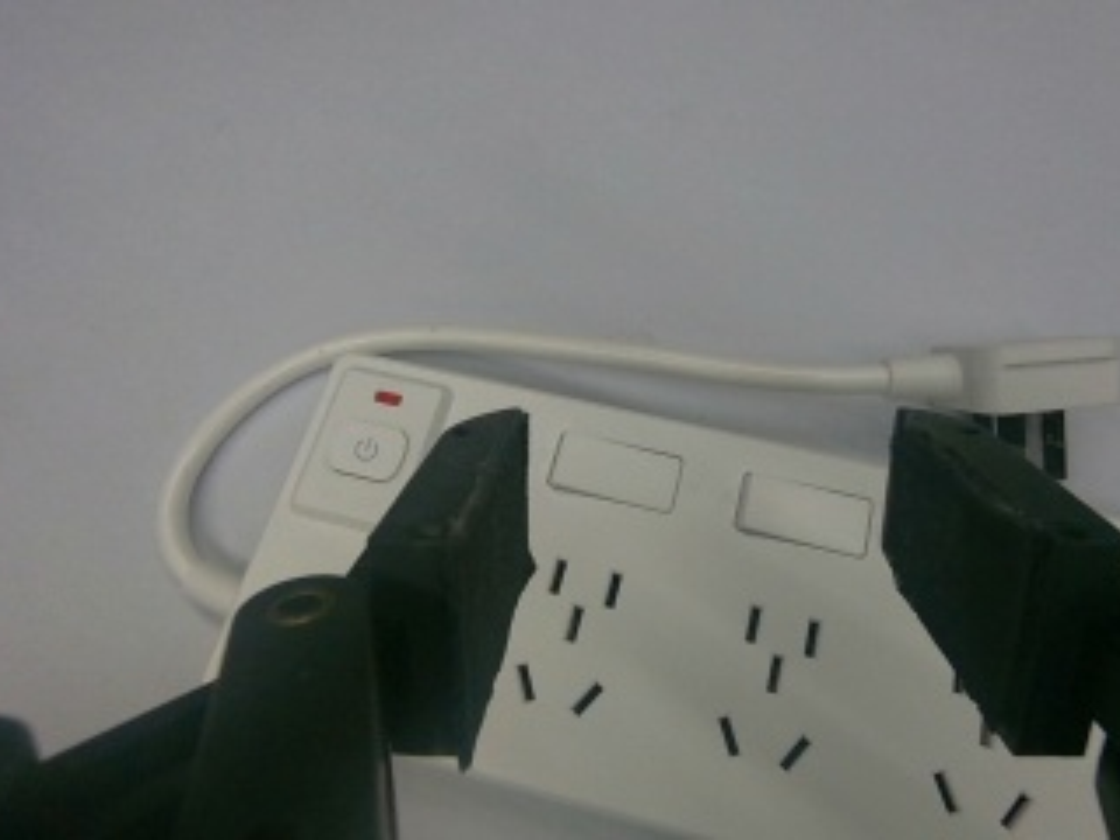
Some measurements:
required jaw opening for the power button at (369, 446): 1.8 centimeters.
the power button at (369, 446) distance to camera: 18.0 centimeters.
